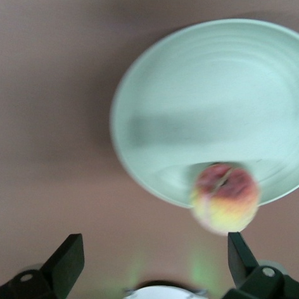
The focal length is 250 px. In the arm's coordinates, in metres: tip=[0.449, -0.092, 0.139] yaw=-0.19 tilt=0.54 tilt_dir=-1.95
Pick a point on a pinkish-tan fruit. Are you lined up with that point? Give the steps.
Pinkish-tan fruit: pixel (226, 197)
Going straight down, the gripper lands at: (173, 130)
Gap right in the image ≈ 0.057 m
Gap up in the image ≈ -0.042 m
Image right, in the arm's axes = (cos(yaw), sin(yaw)) = (cos(-0.19), sin(-0.19)) = (0.982, -0.189)
Image up, in the arm's axes = (-sin(yaw), cos(yaw)) = (0.189, 0.982)
Move = gap right × image right + gap up × image up = 0.057 × (0.982, -0.189) + (-0.042) × (0.189, 0.982) = (0.048, -0.052) m
New position = tip + move = (0.449, -0.092) + (0.048, -0.052) = (0.497, -0.144) m
Distance to move = √(0.048² + (-0.052)²) = 0.071 m
Lined up (within 0.02 m)? 0.071 ≥ 0.02, so no
